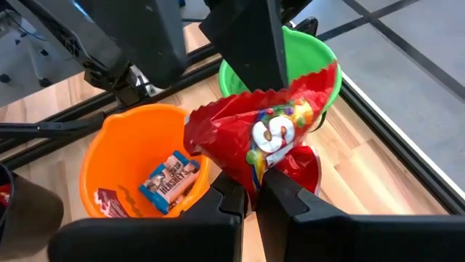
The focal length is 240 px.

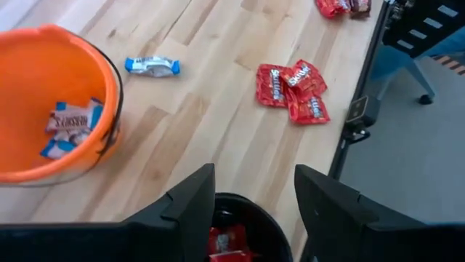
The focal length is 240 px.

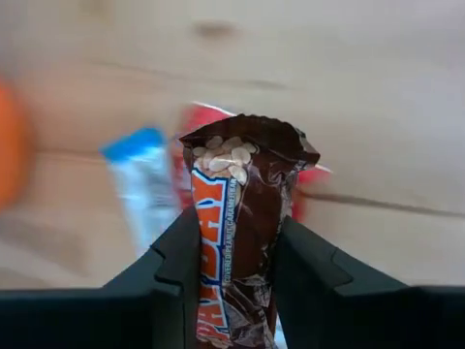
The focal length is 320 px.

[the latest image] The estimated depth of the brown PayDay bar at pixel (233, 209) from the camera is 3.1 inches.
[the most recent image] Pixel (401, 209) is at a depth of 5.9 inches.
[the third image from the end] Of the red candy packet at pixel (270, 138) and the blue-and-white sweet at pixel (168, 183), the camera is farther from the blue-and-white sweet.
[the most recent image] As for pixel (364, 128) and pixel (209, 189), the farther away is pixel (364, 128).
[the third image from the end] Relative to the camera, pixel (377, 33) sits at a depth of 64.0 inches.
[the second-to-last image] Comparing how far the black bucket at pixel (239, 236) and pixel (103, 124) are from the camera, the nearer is pixel (103, 124).
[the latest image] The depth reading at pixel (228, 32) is 6.5 inches.
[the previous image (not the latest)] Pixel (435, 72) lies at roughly 61.9 inches from the camera.
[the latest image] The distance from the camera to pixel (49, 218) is 8.7 inches.
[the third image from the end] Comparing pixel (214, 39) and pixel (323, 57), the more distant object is pixel (323, 57).
